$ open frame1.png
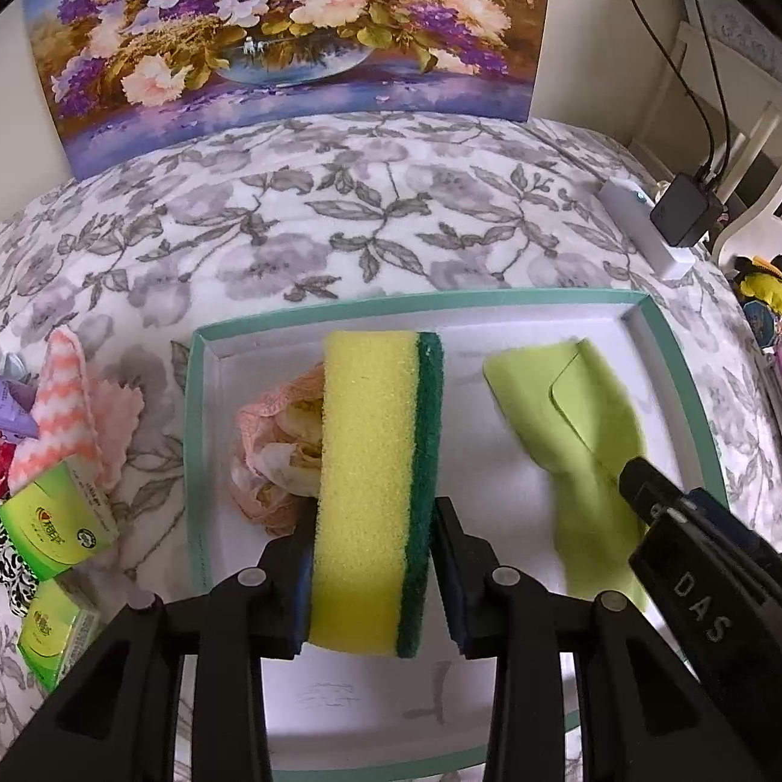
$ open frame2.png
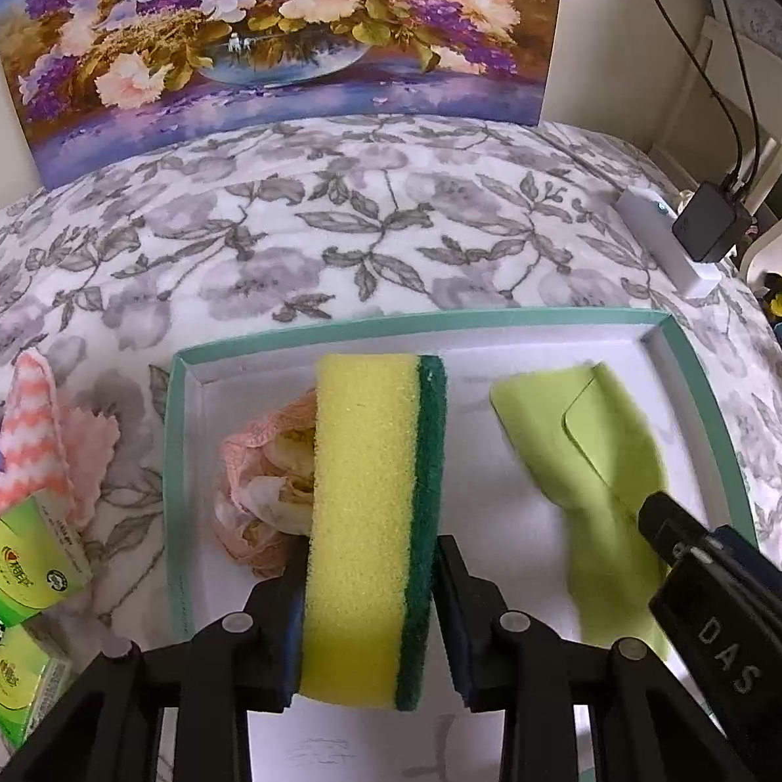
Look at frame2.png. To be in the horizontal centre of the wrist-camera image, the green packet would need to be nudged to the right.
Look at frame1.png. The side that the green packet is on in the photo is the left.
